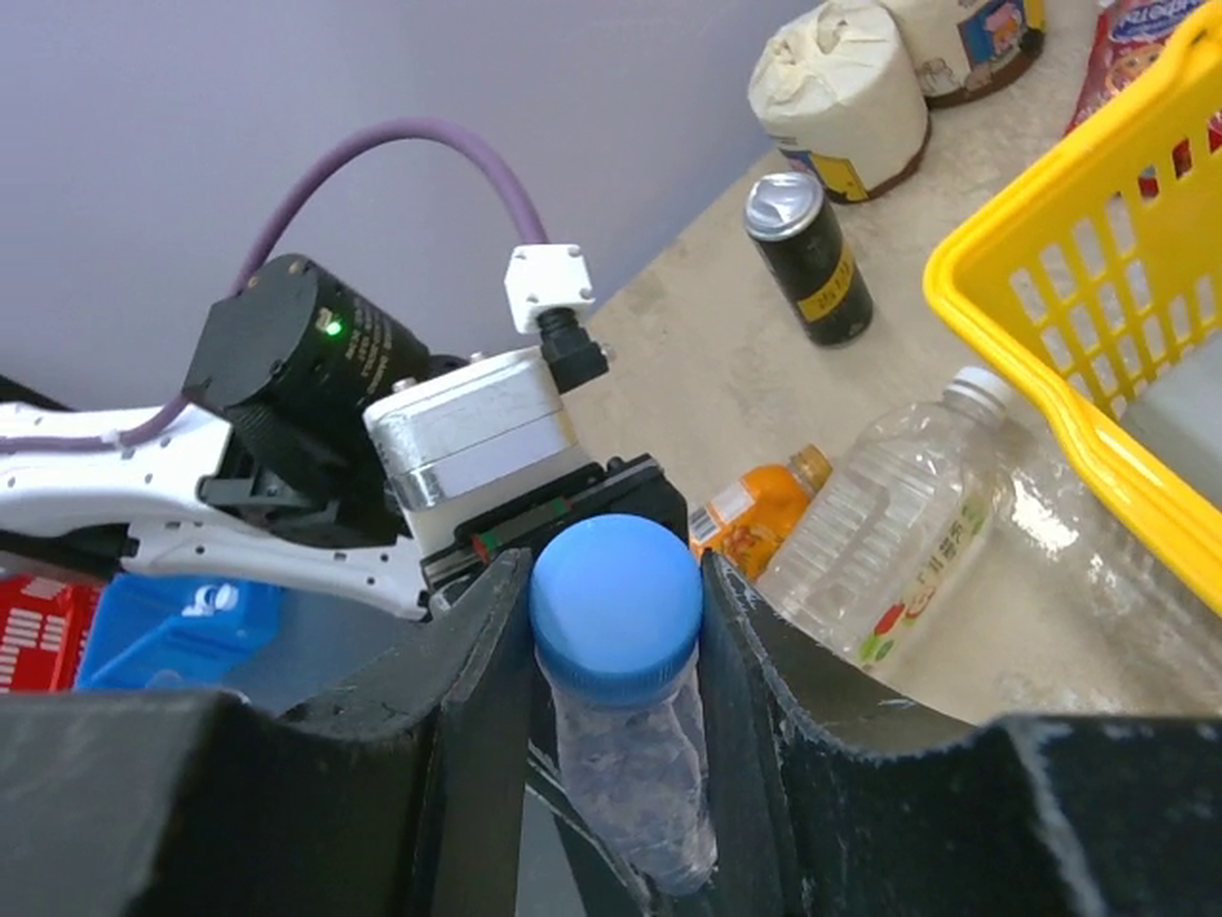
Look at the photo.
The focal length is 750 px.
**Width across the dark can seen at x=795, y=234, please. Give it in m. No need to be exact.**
0.05 m, roughly.

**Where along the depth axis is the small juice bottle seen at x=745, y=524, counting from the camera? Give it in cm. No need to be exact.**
Around 53 cm.

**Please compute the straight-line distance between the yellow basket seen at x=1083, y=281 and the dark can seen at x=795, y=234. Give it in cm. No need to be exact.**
roughly 19 cm

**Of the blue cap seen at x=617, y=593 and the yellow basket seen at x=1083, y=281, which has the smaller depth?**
The blue cap is nearer the lens.

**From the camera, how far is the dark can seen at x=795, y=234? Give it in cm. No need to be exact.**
Maybe 49 cm.

